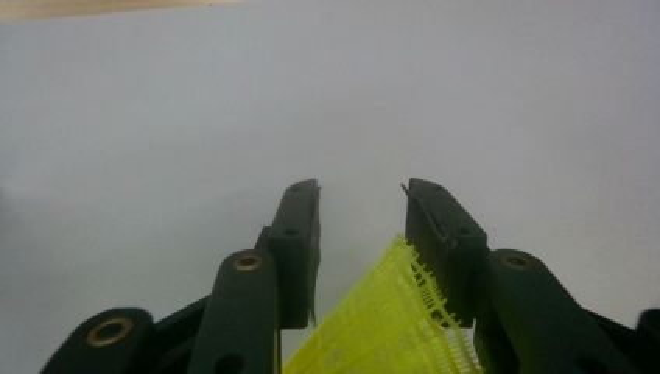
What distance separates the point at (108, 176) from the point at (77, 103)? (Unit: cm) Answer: 5.2 centimetres
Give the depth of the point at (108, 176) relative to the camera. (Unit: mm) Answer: 149 millimetres
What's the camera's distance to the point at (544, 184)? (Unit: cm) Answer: 17.5 centimetres
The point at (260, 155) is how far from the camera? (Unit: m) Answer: 0.165 metres
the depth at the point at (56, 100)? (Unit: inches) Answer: 6.6 inches
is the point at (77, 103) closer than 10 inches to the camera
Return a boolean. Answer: True
